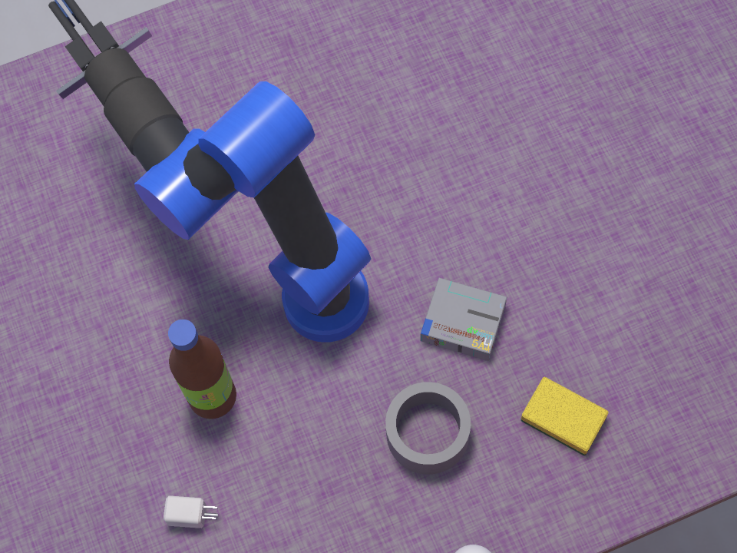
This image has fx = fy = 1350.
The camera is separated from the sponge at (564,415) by 5 ft.
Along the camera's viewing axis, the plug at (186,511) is 5 ft out.
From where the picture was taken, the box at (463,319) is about 5 ft away.
